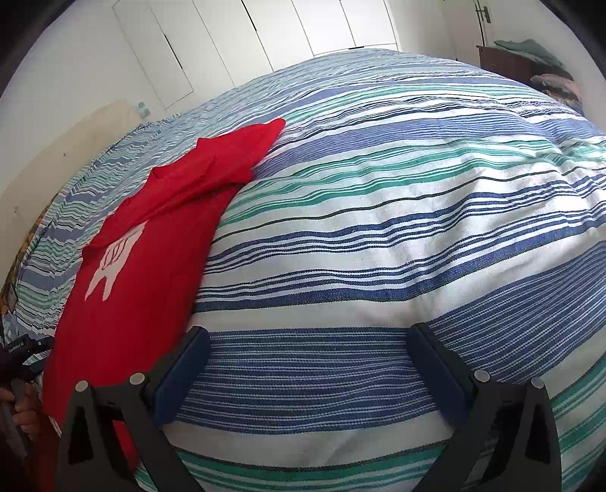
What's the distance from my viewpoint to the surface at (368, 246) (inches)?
From the lens, the surface at (368, 246) is about 4.5 inches away.
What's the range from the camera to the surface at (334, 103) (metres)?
Along the camera's viewing axis, the surface at (334, 103) is 0.279 metres out.
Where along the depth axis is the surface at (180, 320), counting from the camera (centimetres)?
The surface at (180, 320) sits 12.4 centimetres from the camera.
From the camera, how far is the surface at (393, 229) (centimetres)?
The surface at (393, 229) appears at a camera distance of 11.7 centimetres.
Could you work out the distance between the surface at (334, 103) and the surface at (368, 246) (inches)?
distance from the surface at (334, 103) to the surface at (368, 246) is roughly 10.8 inches
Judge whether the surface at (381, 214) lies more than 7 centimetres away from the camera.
yes
